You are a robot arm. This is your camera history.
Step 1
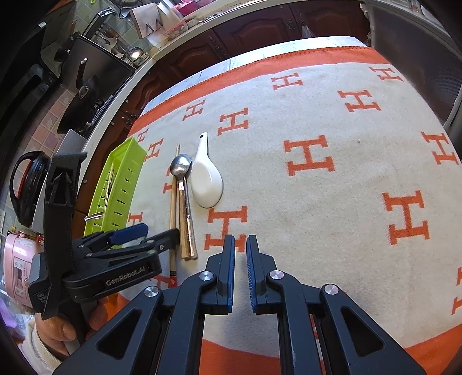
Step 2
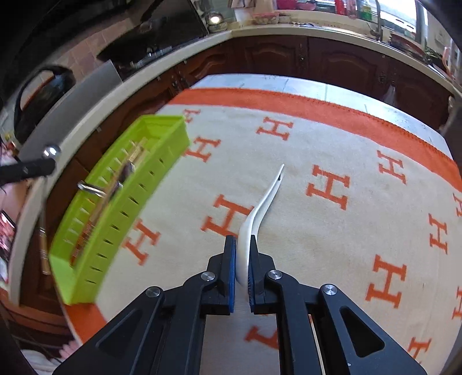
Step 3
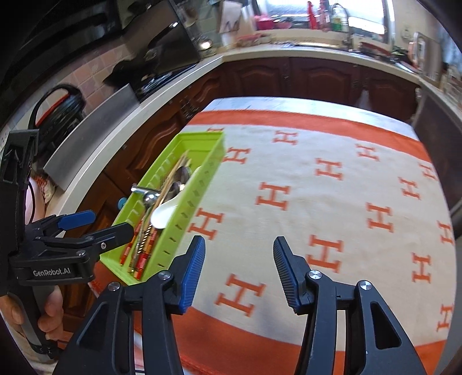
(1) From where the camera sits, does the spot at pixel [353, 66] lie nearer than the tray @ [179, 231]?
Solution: nope
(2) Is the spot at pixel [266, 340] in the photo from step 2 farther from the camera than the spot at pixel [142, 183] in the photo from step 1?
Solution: nope
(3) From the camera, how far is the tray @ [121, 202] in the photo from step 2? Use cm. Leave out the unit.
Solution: 17.5
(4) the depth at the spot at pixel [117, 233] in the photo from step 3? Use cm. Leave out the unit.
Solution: 12.1
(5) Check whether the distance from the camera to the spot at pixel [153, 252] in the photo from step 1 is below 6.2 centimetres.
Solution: nope
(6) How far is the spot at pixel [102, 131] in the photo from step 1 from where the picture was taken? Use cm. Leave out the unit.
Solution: 44.1
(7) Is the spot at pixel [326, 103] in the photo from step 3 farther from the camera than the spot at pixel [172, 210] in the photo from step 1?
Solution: yep
